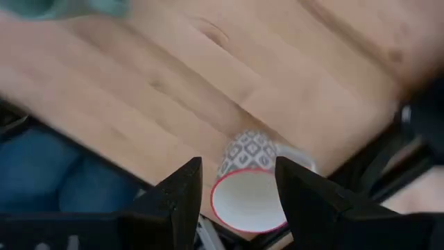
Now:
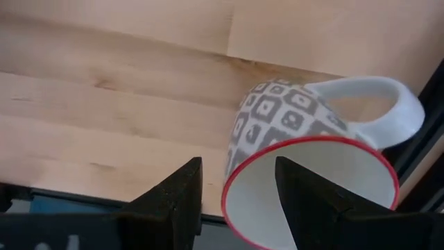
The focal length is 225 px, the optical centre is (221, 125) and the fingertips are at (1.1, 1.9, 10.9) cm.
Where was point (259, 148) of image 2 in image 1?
[245, 167]
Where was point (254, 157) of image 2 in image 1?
[241, 171]
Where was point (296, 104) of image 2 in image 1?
[267, 153]
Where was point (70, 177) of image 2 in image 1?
[88, 130]
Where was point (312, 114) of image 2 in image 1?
[273, 162]
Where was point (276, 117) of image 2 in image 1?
[257, 155]
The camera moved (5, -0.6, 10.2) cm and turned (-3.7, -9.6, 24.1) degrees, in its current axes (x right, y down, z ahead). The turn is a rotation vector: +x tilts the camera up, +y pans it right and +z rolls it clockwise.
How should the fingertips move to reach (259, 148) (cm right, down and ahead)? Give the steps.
Same point in image 1: (245, 167)
Lens distortion: small
Without the rotation = (245, 167) rotated by (3.7, 9.6, -24.1) degrees = (295, 132)
Shift in x = 295 − 259 = 36 px
Pixels from centre = 295 − 221 = 74 px
Depth = (focal length × move right − pixels from centre × move ahead) / shift = (225 × 5 − 74 × 10.2) / 36 = (1125 − 754.8) / 36 = 370.2 / 36 = 10.3 cm
Right of the camera = (x − centre x) × depth / focal length = (259 − 221) × 10.3 / 225 = 1.7 cm
Down from the camera = (y − centre y) × depth / focal length = (148 − 125) × 10.3 / 225 = 1.1 cm
From the fingertips = (right, down, depth) − fingertips = (1.7, 1.1, 10.3) − (1.1, 1.9, 10.9) = (0.6, -0.8, -0.6) cm
Between the fingers? maybe
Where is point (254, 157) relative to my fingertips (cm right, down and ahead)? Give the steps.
Same point in image 1: (241, 171)
Lens distortion: small
Without the rotation = (241, 171) rotated by (3.7, 9.6, -24.1) degrees = (293, 137)
Shift in x = 293 − 254 = 39 px
Pixels from centre = 293 − 221 = 72 px
Depth = (focal length × move right − pixels from centre × move ahead) / shift = (225 × 5 − 72 × 10.2) / 39 = (1125 − 734.4) / 39 = 390.6 / 39 = 10.0 cm
Right of the camera = (x − centre x) × depth / focal length = (254 − 221) × 10.0 / 225 = 1.5 cm
Down from the camera = (y − centre y) × depth / focal length = (157 − 125) × 10.0 / 225 = 1.4 cm
From the fingertips = (right, down, depth) − fingertips = (1.5, 1.4, 10.0) − (1.1, 1.9, 10.9) = (0.4, -0.5, -0.9) cm
Between the fingers? yes
